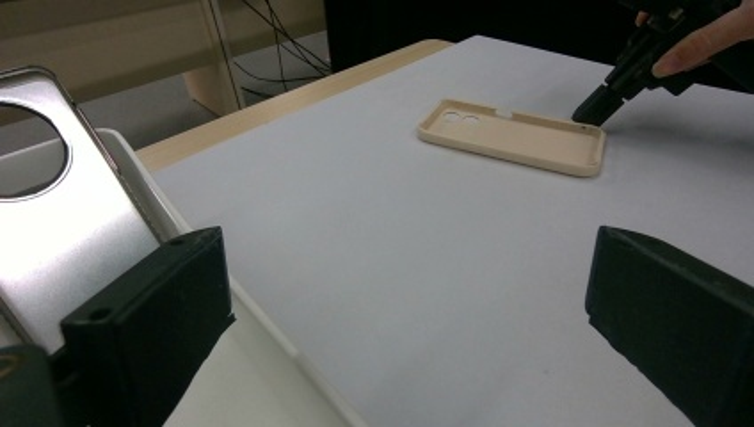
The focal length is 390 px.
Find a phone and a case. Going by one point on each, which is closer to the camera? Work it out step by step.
Phone: at (61, 214), depth ≈ 20.8 cm
Case: at (511, 134), depth ≈ 38.9 cm
Comparison: 20.8 < 38.9
Closer: phone
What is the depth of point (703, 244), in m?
0.274
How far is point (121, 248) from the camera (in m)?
0.213
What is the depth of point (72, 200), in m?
0.211
